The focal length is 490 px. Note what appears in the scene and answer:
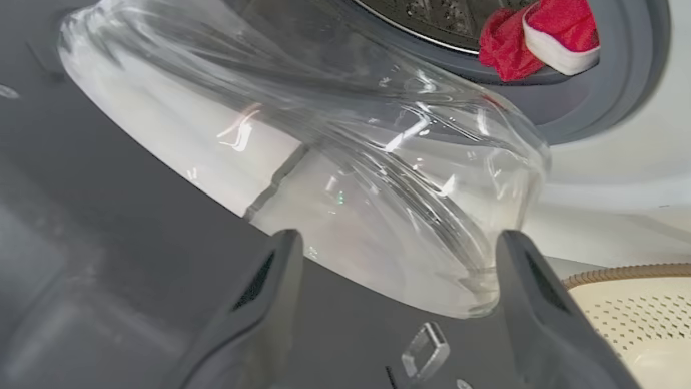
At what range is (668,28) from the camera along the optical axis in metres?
0.216

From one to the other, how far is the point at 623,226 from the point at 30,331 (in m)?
0.449

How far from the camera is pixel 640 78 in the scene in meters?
0.256

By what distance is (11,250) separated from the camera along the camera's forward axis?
116mm

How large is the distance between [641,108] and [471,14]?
203mm

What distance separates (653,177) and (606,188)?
0.174 feet

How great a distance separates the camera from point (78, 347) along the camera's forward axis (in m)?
0.110

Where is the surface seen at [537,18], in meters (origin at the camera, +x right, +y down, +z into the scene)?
(0.146, -0.134, 0.368)

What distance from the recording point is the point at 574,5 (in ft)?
1.094

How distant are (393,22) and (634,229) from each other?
0.289m

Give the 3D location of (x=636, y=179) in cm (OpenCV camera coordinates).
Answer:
(22.7, -1.1, 36.8)

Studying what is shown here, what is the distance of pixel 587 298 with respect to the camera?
503 millimetres

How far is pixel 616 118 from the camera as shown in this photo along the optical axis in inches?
12.11

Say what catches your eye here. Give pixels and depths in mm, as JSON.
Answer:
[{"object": "clothes", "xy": [545, 20], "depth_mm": 359}]

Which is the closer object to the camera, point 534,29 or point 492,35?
point 534,29

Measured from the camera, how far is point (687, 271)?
406 mm
